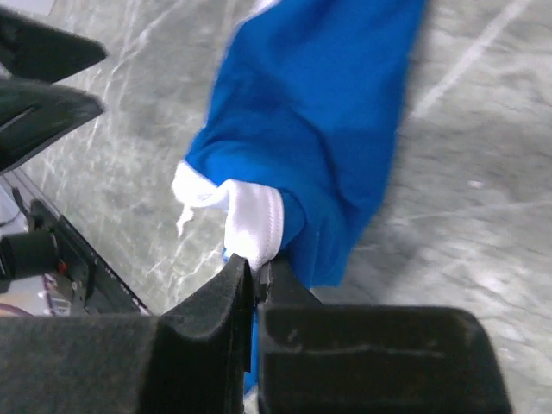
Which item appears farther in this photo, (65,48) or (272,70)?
(65,48)

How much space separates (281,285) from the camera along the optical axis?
0.327ft

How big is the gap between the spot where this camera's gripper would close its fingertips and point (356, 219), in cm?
8.5

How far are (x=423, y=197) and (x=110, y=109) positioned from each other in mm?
351

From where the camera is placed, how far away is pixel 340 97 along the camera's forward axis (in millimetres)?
218

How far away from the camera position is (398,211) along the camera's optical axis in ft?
0.714

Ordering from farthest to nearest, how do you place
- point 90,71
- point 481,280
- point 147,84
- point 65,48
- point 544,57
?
point 90,71 → point 147,84 → point 65,48 → point 481,280 → point 544,57

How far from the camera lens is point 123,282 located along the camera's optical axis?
43.4cm

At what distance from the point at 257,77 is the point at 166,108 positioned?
0.146 m

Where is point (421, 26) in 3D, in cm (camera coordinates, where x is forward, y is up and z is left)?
(19.9, 9.7, -7.8)

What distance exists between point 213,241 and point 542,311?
235 mm

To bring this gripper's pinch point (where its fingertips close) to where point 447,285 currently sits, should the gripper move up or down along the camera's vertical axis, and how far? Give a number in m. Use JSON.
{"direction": "down", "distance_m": 0.025}

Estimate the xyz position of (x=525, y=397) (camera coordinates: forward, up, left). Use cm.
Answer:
(18.5, -9.5, -12.5)

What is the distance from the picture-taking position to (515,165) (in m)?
0.179

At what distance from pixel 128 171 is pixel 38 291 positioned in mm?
336

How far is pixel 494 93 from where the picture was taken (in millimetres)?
181

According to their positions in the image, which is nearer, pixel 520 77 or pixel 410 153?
pixel 520 77

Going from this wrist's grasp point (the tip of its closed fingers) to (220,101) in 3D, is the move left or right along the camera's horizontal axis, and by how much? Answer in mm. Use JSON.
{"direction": "left", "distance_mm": 29}

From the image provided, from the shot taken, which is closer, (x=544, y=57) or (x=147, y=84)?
(x=544, y=57)

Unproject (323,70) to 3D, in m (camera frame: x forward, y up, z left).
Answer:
(0.224, 0.082, -0.028)

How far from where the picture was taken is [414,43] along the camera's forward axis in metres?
0.202

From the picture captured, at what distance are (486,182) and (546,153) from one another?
1.10 inches

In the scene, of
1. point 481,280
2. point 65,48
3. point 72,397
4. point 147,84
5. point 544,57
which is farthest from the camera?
point 147,84

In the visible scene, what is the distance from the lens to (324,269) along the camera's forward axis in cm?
19.3

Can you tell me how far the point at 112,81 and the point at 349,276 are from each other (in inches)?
13.08

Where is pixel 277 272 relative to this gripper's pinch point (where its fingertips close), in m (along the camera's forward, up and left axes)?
(-0.037, -0.001, -0.005)

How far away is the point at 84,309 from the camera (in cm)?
49.2
